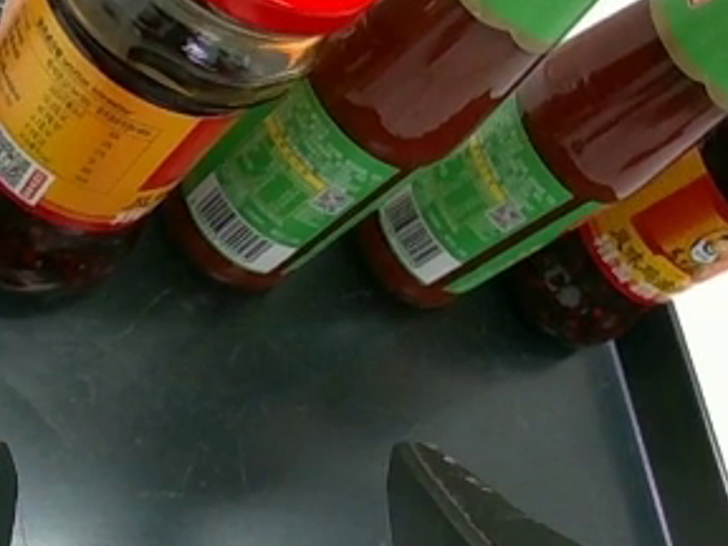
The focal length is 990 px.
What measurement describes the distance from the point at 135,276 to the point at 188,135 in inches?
3.66

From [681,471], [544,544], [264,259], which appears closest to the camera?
[544,544]

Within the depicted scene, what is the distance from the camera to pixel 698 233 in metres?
0.358

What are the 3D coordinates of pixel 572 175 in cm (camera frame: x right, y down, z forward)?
(6.2, -2.9, 31.3)

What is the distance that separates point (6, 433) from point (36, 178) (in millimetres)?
71

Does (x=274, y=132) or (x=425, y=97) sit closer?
(x=425, y=97)

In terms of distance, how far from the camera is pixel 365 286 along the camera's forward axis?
14.27 inches

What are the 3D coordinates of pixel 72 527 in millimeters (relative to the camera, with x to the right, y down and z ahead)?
(-77, 67, 250)

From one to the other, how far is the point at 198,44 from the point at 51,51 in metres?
0.035

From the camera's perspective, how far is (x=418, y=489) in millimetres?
126

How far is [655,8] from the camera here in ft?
0.944

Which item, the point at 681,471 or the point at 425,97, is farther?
the point at 681,471

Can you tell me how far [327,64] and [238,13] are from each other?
0.073m

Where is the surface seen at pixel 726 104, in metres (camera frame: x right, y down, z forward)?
(0.100, -0.046, 0.297)

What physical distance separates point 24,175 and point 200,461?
0.103m

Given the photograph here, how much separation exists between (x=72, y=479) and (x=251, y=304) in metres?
0.092

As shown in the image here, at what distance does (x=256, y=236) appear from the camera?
0.293 metres

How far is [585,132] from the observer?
0.304m

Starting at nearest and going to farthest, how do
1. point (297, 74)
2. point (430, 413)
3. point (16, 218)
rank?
point (297, 74) < point (16, 218) < point (430, 413)

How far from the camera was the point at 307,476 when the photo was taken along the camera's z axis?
12.12 inches

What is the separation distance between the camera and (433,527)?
11.6 cm

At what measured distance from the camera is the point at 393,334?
36.0cm

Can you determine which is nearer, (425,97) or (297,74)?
(297,74)
